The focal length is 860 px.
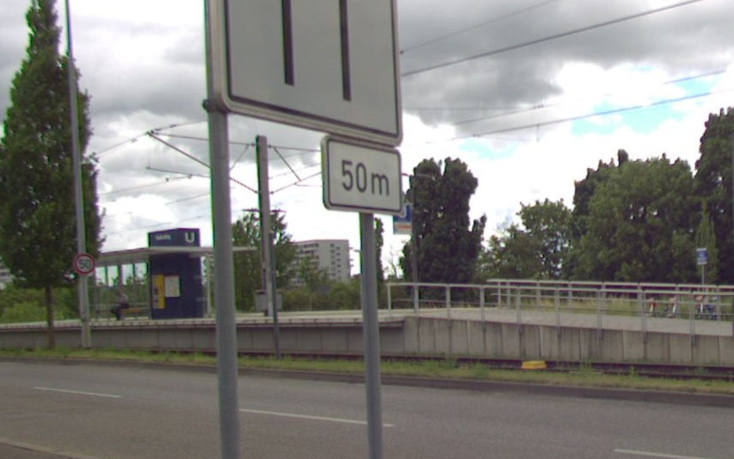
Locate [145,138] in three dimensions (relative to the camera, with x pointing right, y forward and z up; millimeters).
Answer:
(-7067, 30350, 2858)

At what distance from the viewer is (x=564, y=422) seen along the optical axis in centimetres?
962

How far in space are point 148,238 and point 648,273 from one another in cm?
2470

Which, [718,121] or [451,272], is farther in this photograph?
[451,272]

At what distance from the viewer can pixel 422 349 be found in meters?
23.7

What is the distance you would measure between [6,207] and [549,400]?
2027 centimetres

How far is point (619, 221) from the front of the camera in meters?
41.3

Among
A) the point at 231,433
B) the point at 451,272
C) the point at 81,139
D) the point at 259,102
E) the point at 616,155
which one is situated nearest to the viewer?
the point at 259,102

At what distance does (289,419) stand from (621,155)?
139ft

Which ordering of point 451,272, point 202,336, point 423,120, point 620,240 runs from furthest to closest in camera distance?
1. point 451,272
2. point 620,240
3. point 202,336
4. point 423,120

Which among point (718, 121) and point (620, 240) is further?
point (718, 121)

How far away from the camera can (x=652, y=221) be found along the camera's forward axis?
4130cm

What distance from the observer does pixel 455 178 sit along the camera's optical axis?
190ft

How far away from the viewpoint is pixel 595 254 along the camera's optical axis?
44.1 metres

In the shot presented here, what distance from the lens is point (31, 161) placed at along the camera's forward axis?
89.3 ft

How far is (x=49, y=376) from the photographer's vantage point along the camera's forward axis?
20028 millimetres

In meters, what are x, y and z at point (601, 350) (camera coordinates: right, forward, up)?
(5.47, 19.44, -2.72)

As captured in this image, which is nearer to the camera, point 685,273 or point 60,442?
point 60,442

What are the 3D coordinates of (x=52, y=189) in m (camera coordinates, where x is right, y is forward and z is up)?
(-8.99, 27.37, 1.08)

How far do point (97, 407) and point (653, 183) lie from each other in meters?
34.4

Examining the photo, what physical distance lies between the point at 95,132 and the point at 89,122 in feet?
1.75

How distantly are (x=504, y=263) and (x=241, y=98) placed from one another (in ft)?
132

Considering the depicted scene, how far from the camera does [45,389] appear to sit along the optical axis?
16742 mm
